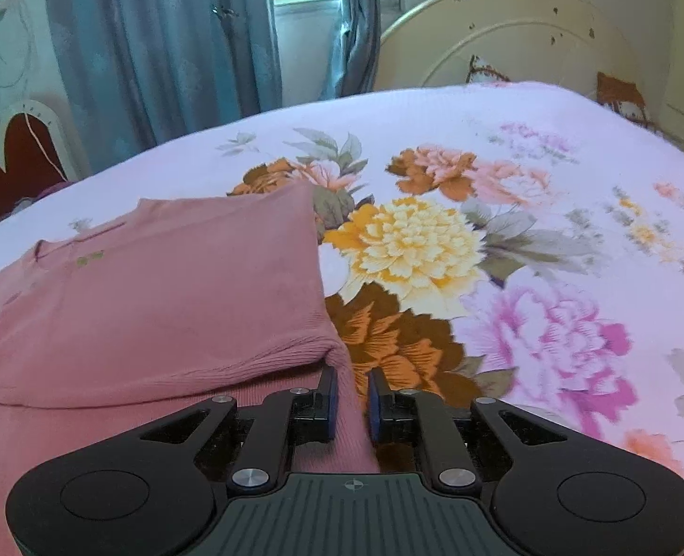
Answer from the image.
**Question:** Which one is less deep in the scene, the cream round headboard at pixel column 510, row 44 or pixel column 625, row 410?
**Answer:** Pixel column 625, row 410.

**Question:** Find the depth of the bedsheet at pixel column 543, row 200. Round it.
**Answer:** Approximately 28 cm.

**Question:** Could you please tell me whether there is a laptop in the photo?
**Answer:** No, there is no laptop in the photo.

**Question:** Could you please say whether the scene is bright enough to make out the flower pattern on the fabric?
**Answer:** Yes, the scene is bright enough to see the flower pattern clearly.

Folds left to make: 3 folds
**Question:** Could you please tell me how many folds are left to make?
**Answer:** There are 3 folds left to make.

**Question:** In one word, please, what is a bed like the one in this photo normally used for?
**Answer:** Sleeping

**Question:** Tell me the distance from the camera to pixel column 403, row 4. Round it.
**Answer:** Approximately 107 cm.

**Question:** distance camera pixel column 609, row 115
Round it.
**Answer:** Approximately 46 cm.

